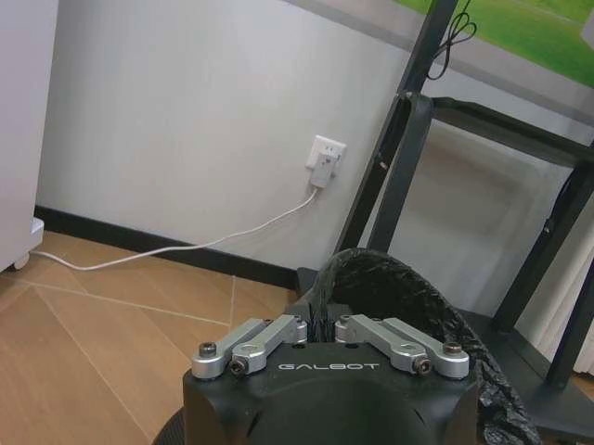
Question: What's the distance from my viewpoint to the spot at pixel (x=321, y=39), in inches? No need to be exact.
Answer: The spot at pixel (x=321, y=39) sits about 33 in away.

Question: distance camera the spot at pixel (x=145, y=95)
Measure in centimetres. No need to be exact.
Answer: It's 84 cm away.

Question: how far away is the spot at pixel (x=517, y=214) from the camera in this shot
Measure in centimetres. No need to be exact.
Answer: 107 cm.

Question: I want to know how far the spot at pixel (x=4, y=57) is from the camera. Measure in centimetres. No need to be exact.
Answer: That's 49 cm.

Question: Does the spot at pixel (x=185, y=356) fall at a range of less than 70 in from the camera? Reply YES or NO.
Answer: YES.

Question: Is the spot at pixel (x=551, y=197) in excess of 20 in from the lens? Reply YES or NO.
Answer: YES.

